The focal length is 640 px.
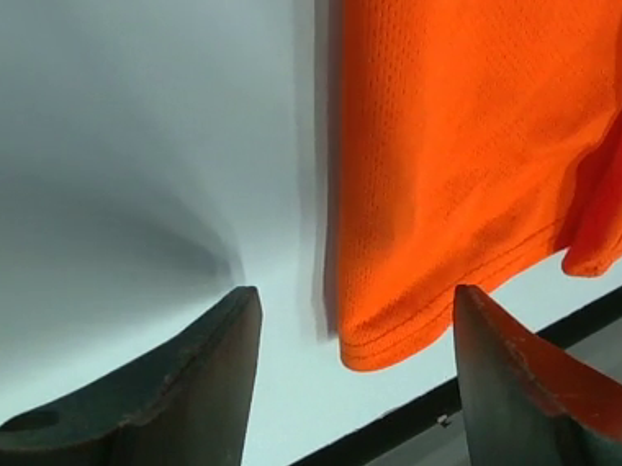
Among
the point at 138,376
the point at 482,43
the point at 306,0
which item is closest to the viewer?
the point at 138,376

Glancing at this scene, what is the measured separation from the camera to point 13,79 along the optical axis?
0.100 meters

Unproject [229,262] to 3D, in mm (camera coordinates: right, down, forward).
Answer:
(-19, 7, 154)

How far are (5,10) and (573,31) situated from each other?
0.408 ft

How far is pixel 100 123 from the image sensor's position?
4.44 inches

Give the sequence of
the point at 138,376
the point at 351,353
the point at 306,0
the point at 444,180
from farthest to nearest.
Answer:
the point at 351,353 → the point at 444,180 → the point at 306,0 → the point at 138,376

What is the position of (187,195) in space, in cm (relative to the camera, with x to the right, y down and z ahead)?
(-2.6, -0.8, 13.4)

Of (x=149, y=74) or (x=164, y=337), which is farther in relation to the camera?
(x=164, y=337)

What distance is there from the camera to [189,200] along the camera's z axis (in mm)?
134

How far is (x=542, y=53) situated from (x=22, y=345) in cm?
13.7

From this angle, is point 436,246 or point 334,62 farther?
point 436,246

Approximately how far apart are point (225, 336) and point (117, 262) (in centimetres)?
3.6

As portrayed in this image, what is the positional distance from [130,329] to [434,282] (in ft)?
0.303

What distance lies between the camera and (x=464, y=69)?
0.139m

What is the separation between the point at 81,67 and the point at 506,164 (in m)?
0.116

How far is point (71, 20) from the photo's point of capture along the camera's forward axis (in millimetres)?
98

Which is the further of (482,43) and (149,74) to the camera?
(482,43)

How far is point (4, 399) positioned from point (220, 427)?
6.5 cm

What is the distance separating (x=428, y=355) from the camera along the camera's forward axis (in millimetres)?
247

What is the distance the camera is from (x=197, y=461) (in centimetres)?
9.7

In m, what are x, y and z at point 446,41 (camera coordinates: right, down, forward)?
(0.027, -0.039, 0.127)

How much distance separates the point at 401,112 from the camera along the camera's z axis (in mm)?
133

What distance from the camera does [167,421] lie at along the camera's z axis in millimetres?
83
